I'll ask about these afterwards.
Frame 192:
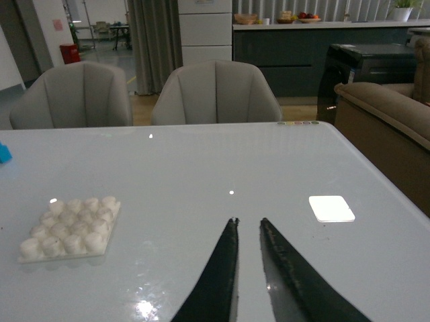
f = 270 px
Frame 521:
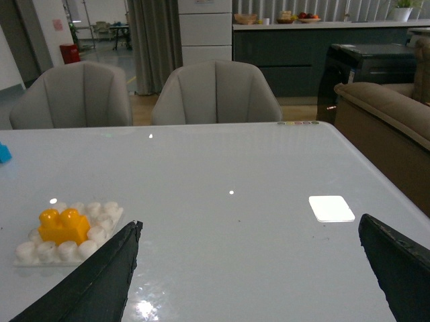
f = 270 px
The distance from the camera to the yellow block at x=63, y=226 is 391 mm.
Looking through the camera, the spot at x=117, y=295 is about 82 mm away.
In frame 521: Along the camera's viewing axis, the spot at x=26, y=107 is 980 mm out.
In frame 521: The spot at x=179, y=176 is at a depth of 619 mm.
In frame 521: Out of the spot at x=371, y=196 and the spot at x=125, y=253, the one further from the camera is the spot at x=371, y=196.
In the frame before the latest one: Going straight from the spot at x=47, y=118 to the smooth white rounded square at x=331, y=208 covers 1026 mm.
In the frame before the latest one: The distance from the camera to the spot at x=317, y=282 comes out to 67 mm.
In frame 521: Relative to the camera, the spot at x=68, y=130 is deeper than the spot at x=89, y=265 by 818 mm.
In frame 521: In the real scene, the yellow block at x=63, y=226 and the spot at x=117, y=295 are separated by 368 mm, point to point.
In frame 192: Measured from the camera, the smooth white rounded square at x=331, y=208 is 505 mm away.
